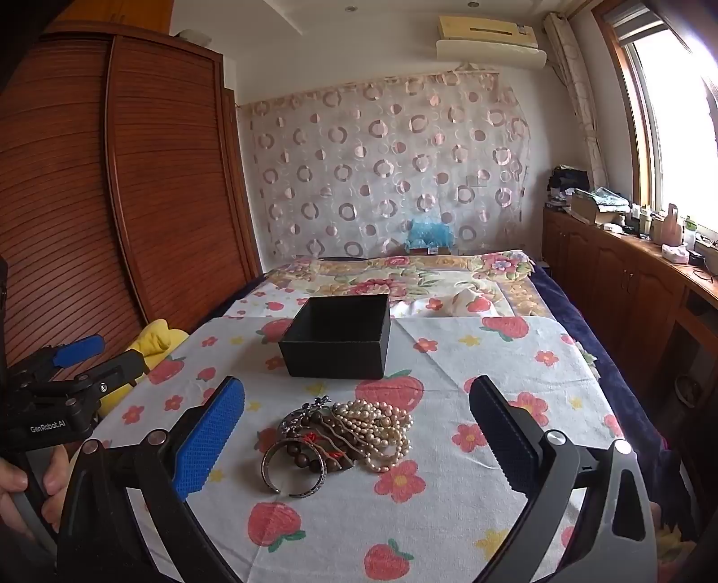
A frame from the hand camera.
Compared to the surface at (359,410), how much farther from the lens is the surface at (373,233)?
1.91 m
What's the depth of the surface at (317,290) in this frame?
1.31 m
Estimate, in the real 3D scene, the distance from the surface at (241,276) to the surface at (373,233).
1.17 m
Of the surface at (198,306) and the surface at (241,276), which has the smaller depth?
The surface at (198,306)
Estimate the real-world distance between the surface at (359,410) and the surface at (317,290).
1.08 m
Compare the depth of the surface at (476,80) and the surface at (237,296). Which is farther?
The surface at (476,80)
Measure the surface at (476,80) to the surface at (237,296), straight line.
2.21 m
